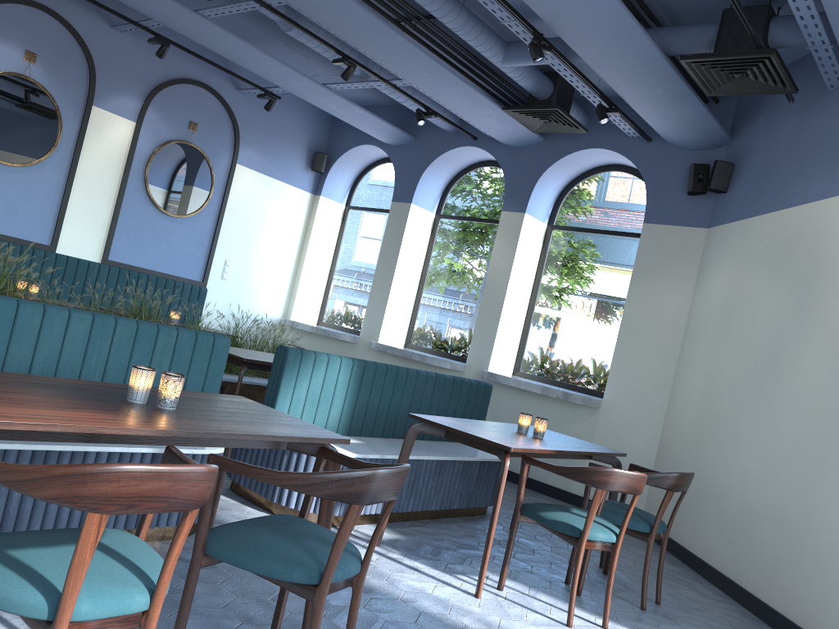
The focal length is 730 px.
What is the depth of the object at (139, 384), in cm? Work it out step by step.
Edge pixels: (144, 366), (136, 403)
True size ~ 12.8 cm
Size in pixels = sqrt((144 - 136)**2 + (403 - 366)**2) = 38 px
Distance = focal length * true size / size in pixels = 730 * 12.8 / 38 = 245.9 cm
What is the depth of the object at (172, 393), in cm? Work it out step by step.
Edge pixels: (173, 372), (165, 409)
True size ~ 13.1 cm
Size in pixels = sqrt((173 - 165)**2 + (409 - 372)**2) = 38 px
Distance = focal length * true size / size in pixels = 730 * 13.1 / 38 = 251.7 cm
